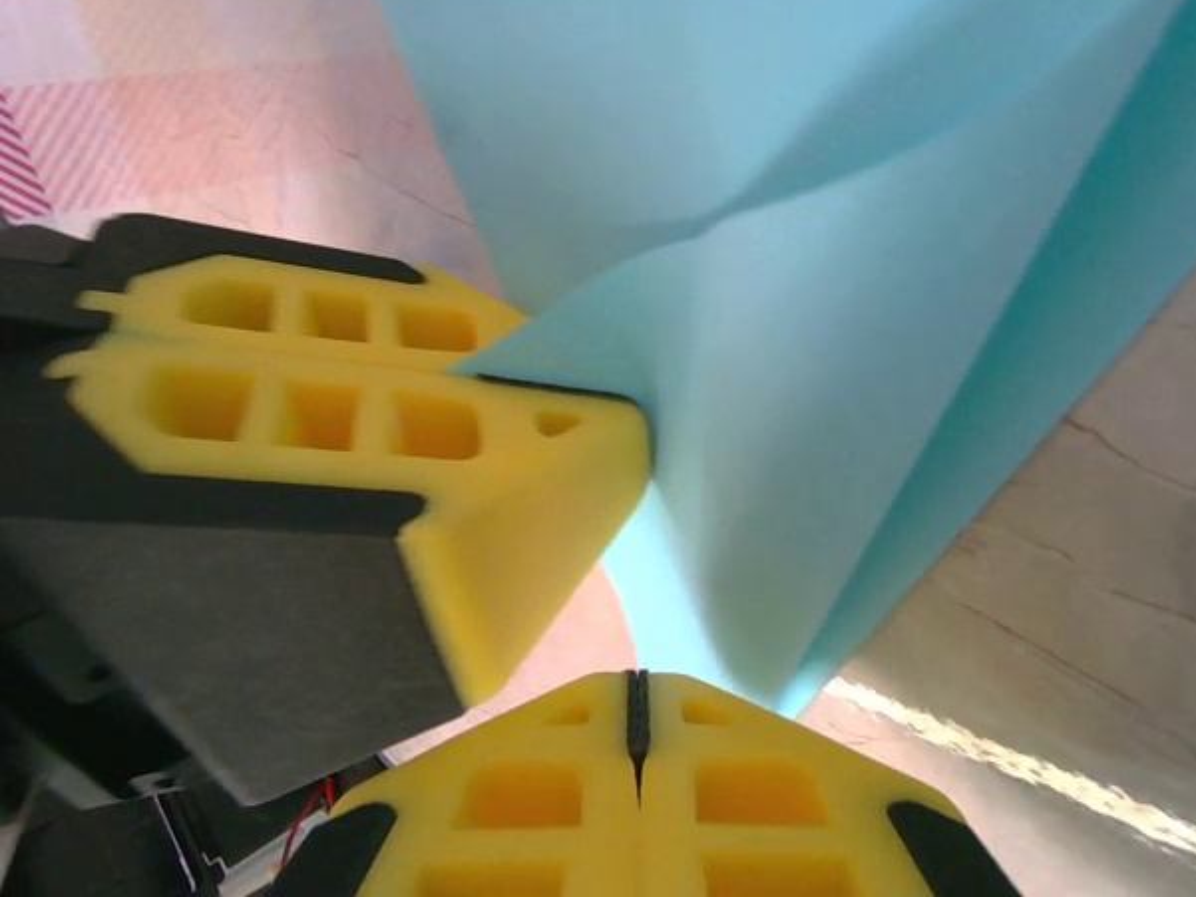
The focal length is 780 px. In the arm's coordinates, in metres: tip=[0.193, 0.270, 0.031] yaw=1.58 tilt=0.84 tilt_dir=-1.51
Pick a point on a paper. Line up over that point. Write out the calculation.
Paper: at (777, 176)
Spot straight below the gripper: (758, 629)
Error right in the image ≈ -0.001 m
Error up in the image ≈ 0.059 m
Image right, in the arm's axes = (cos(yaw), sin(yaw)) = (cos(1.58), sin(1.58)) = (-0.009, 1.000)
Image up, in the arm's axes = (-sin(yaw), cos(yaw)) = (-1.000, -0.009)
Move = error right · image right + error up · image up = -0.001 · (-0.009, 1.000) + 0.059 · (-1.000, -0.009) = (-0.059, -0.002) m
Target = tip + move = (0.193, 0.270) + (-0.059, -0.002) = (0.134, 0.268) m
Length of the move = √((-0.059)² + (-0.002)²) = 0.059 m
Lined up already (within 0.02 m)? 0.059 ≥ 0.02, so no
